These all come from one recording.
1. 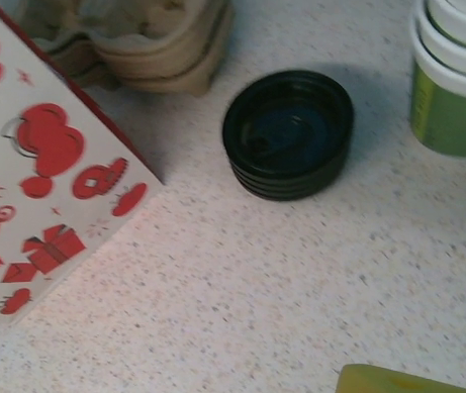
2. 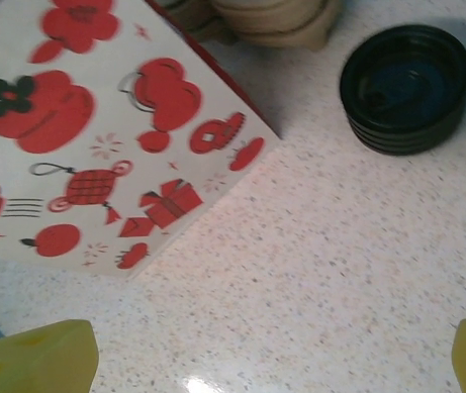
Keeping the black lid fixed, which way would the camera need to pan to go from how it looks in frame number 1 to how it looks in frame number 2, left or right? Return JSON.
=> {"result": "left"}
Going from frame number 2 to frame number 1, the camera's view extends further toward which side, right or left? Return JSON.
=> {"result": "right"}
